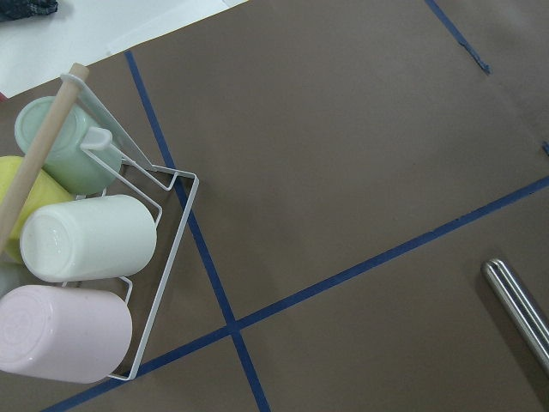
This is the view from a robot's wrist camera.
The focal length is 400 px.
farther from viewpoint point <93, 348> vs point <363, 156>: point <363, 156>
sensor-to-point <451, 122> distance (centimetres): 47.3
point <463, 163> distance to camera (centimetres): 45.4
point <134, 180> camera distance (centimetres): 48.1
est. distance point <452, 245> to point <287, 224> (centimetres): 17.7
